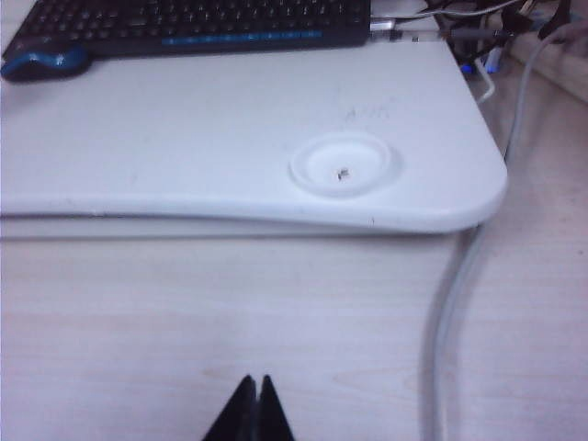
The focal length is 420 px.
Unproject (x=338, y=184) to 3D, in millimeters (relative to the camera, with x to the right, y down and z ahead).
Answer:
(26, -23, 275)

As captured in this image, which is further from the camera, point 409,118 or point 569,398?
point 409,118

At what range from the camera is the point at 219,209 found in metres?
0.284

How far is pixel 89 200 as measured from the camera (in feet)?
0.979

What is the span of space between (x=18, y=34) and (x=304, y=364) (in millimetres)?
546

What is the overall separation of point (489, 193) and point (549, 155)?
0.524ft

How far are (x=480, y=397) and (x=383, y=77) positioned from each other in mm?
285

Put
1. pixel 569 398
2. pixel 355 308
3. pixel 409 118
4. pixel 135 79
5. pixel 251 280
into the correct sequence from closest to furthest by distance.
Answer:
1. pixel 569 398
2. pixel 355 308
3. pixel 251 280
4. pixel 409 118
5. pixel 135 79

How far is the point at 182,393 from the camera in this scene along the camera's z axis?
240mm

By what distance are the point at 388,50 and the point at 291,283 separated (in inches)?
11.25

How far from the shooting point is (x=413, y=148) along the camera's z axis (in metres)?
0.305

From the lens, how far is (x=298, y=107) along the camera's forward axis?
0.369 metres

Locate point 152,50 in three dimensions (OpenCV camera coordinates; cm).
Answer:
(-16.6, -19.1, 47.8)

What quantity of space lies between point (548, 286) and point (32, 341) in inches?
13.39

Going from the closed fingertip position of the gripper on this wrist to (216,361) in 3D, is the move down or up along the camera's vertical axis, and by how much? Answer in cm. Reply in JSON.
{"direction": "down", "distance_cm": 4.9}

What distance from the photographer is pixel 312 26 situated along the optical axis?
45.6 cm

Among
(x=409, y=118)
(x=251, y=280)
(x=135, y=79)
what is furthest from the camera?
(x=135, y=79)

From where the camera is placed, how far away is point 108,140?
14.02 inches

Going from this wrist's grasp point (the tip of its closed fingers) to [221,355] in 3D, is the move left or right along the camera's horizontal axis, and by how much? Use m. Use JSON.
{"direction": "left", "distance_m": 0.038}

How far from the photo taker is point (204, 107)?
1.267ft

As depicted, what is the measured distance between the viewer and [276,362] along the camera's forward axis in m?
0.249

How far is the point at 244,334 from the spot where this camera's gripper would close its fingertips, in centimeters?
17.5

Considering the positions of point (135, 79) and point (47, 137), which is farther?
point (135, 79)

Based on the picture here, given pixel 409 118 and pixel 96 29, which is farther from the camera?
pixel 96 29

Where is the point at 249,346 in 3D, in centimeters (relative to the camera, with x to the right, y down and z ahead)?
(-3.1, 7.9, 25.9)

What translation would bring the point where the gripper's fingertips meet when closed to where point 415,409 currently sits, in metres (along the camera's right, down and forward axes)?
(0.071, 0.064, 0.127)

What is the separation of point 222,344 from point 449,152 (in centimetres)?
20.2
